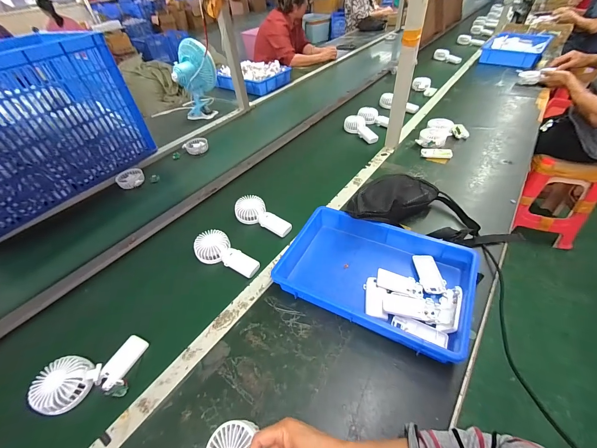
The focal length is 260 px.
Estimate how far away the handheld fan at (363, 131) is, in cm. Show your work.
Endpoints: (344, 119), (378, 138)
Actual size: about 15.8 cm
Size in pixels = sqrt((378 - 344)^2 + (138 - 119)^2) = 39 px
Distance = focal length * actual size / size in pixels = 260 * 15.8 / 39 = 105.3 cm
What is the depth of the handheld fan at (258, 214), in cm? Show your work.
Endpoints: (234, 205), (292, 226)
Actual size: about 17.5 cm
Size in pixels = sqrt((292 - 234)^2 + (226 - 205)^2) = 62 px
Distance = focal length * actual size / size in pixels = 260 * 17.5 / 62 = 73.4 cm
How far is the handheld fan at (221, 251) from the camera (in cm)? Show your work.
Endpoints: (199, 234), (251, 278)
Actual size: about 17.0 cm
Size in pixels = sqrt((251 - 199)^2 + (278 - 234)^2) = 68 px
Distance = focal length * actual size / size in pixels = 260 * 17.0 / 68 = 65.0 cm
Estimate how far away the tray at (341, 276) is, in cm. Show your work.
Endpoints: (273, 266), (468, 350)
Actual size: about 45.4 cm
Size in pixels = sqrt((468 - 273)^2 + (350 - 266)^2) = 212 px
Distance = focal length * actual size / size in pixels = 260 * 45.4 / 212 = 55.7 cm
